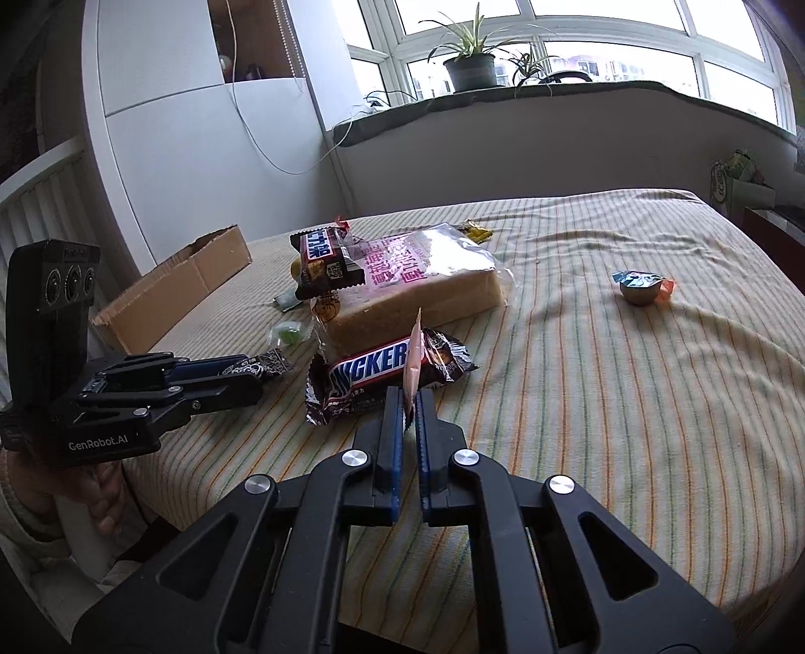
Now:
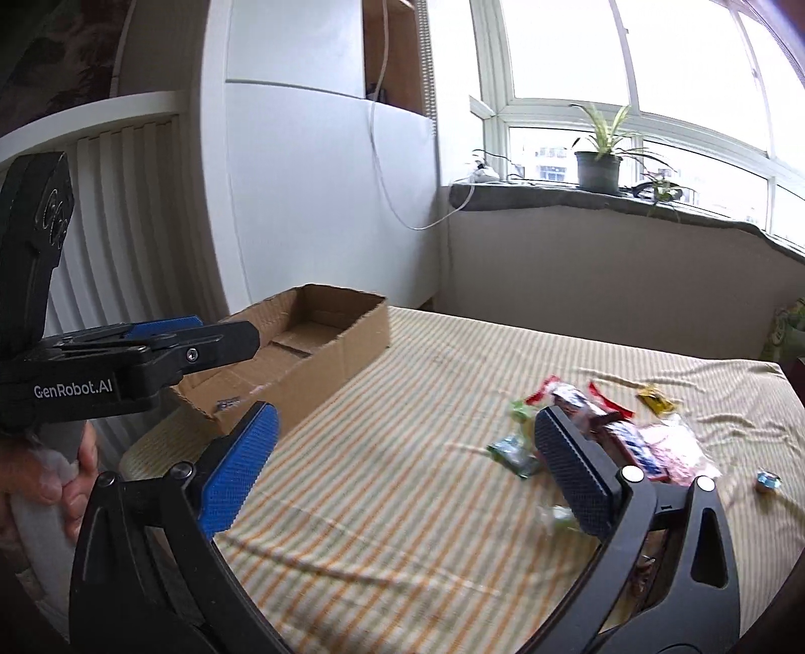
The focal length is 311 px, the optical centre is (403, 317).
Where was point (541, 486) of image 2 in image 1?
[293, 315]
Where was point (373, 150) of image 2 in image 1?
[242, 121]
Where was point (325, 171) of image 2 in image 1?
[199, 151]
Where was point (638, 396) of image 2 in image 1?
hidden
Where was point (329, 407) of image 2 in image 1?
[193, 311]
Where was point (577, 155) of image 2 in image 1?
[446, 64]
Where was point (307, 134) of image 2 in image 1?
[177, 129]
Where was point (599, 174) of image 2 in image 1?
[472, 74]
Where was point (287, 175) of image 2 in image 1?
[166, 165]
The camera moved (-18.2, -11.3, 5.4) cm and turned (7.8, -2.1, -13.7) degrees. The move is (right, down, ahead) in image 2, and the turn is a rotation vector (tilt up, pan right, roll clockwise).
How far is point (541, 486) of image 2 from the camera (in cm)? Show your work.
In image 1: (293, 315)
Lens distortion: too large to triangulate
Estimated depth ~ 18.8 cm
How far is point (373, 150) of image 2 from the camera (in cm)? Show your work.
In image 1: (242, 121)
Lens distortion: too large to triangulate
Estimated depth ~ 55.3 cm
